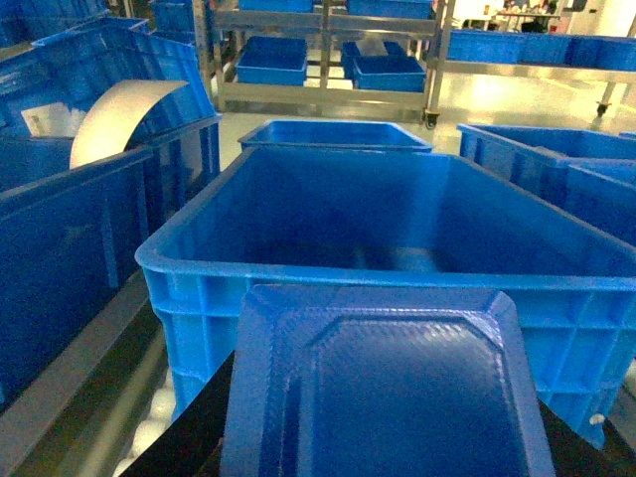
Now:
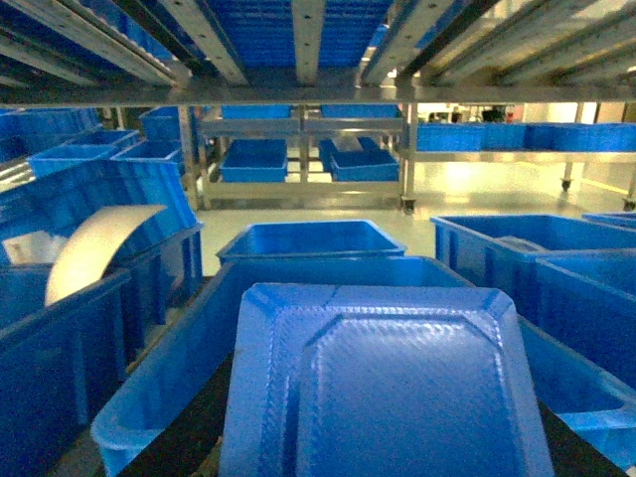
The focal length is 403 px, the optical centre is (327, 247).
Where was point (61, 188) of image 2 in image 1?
[77, 55]
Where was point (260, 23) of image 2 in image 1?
out of view
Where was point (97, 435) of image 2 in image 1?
[140, 260]
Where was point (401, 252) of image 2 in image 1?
[428, 150]
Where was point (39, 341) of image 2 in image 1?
[69, 199]
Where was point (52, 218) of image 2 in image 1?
[69, 89]
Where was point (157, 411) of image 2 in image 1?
[191, 258]
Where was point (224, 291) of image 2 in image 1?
[247, 172]
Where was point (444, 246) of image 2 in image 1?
[469, 156]
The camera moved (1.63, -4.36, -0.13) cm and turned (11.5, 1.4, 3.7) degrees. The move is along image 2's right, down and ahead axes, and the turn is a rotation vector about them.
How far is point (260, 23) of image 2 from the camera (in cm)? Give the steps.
Match in image 1: out of view, so can't triangulate
Depth: about 60.1 cm
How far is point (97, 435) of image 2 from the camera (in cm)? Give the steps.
Match in image 1: (140, 260)
Lens distortion: small
Without the rotation = (140, 260) rotated by (-11.5, -1.4, -3.7) degrees = (126, 356)
Shift in y = 356 - 435 = -79 px
Pixels from centre = 356 - 247 = 109 px
Depth = (focal length * move down - pixels from centre * move ahead) / shift = (403 * (-4.36) - 109 * (-0.13)) / (-79) = (-1757.08 - (-14.17)) / (-79) = -1742.91 / (-79) = 22.1 cm
